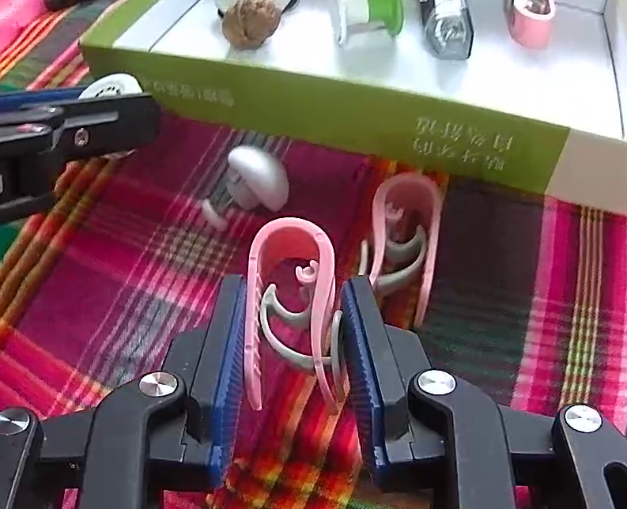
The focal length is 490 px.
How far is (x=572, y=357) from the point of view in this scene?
13.3 centimetres

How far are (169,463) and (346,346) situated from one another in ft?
0.161

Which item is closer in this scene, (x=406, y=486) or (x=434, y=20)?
(x=406, y=486)

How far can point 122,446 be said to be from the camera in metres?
0.067

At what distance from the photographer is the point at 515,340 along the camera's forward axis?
139mm

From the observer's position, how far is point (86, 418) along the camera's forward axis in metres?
0.077

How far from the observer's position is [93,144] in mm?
130

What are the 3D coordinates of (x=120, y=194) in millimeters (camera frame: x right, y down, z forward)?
(-78, -23, 185)

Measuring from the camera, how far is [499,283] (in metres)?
0.149

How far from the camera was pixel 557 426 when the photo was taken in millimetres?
72

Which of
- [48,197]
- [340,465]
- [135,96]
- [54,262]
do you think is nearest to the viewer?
[48,197]

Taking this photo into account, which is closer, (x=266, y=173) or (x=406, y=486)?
(x=406, y=486)

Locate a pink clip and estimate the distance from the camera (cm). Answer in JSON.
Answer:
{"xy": [292, 272], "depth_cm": 12.8}

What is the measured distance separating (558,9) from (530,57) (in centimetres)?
5.6

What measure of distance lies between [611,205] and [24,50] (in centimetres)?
33.7

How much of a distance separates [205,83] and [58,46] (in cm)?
15.5

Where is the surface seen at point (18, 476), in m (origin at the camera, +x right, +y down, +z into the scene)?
(-0.042, 0.035, 0.056)

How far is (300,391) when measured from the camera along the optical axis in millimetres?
139
